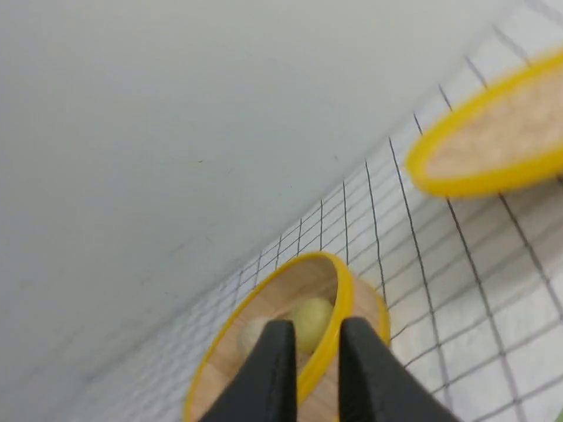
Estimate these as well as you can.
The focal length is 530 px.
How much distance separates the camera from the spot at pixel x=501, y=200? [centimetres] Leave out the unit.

42.4

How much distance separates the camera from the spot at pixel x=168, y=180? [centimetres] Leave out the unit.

68.8

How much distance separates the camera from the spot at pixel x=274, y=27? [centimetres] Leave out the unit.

61.2

